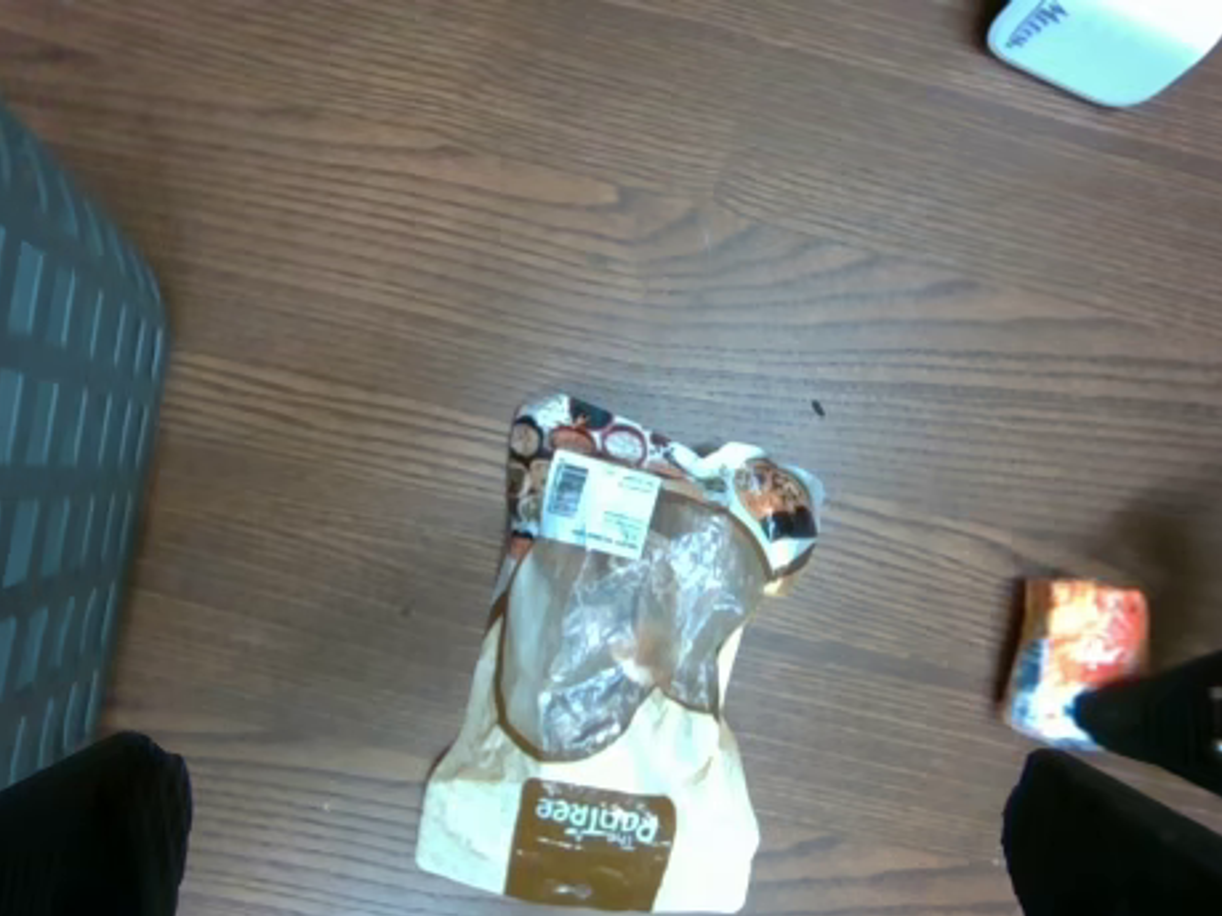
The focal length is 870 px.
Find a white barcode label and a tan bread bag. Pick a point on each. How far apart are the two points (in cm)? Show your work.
White barcode label: pixel (600, 493), depth ≈ 37.9 cm
Tan bread bag: pixel (589, 808), depth ≈ 37.4 cm
Difference in the image plane ≈ 13.6 cm
Depth difference = 37.9 − 37.4 = 0.5 cm
Distance = √(difference in the image plane² + depth difference²) = √(13.6² + 0.5²) = 13.6 cm
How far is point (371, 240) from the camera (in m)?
0.399
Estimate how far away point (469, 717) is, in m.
0.400
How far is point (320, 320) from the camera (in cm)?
39.7
